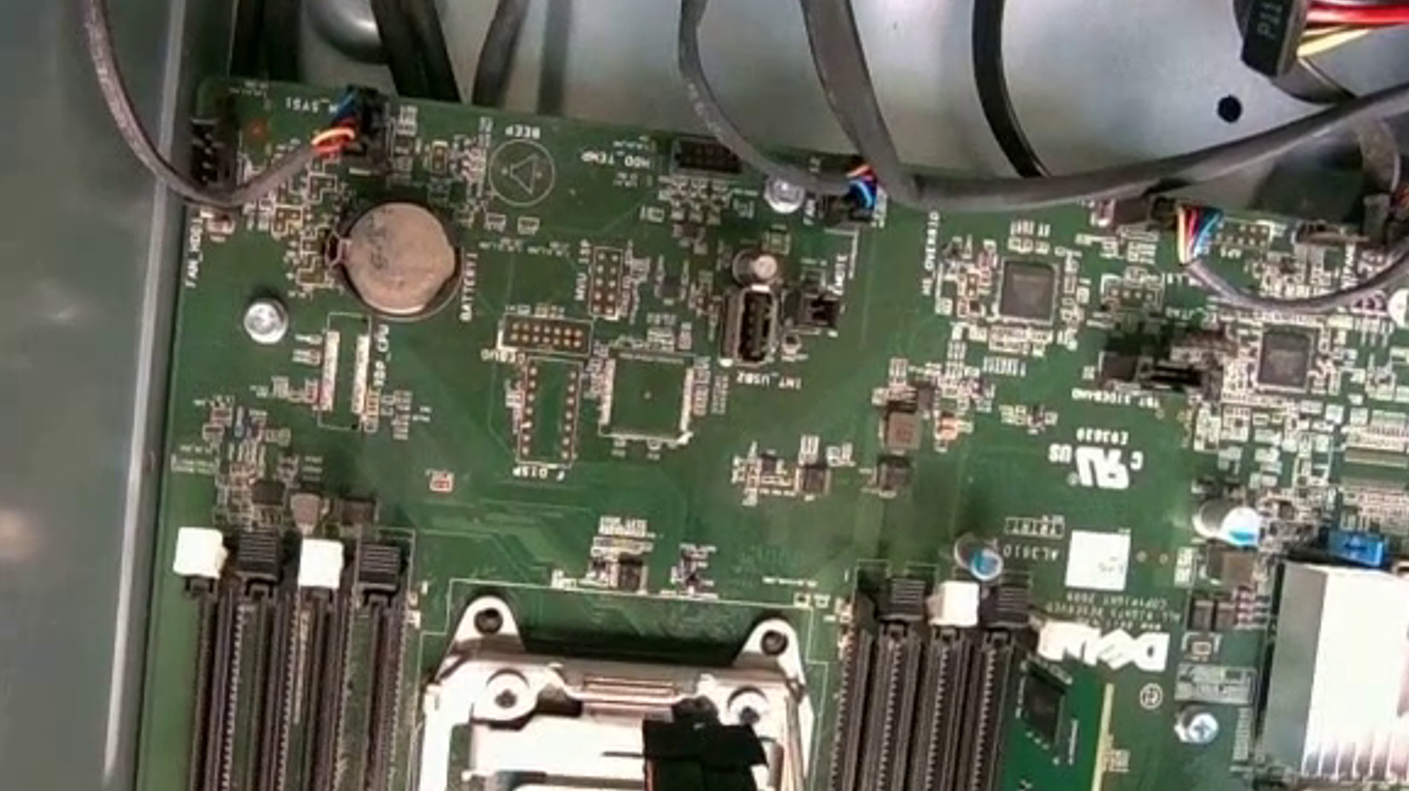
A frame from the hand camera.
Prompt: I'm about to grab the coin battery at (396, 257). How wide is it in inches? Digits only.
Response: 0.8

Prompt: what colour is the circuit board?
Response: the circuit board is green.

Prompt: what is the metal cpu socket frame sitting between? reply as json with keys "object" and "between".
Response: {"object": "metal cpu socket frame", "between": "two banks of memory slots"}

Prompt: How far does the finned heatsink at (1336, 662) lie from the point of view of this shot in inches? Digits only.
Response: 7.6

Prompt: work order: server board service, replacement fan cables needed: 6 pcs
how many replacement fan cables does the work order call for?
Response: 6 pcs

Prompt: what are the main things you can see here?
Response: motherboard, coin battery, memory slots, cpu socket, heatsink, cables, usb port

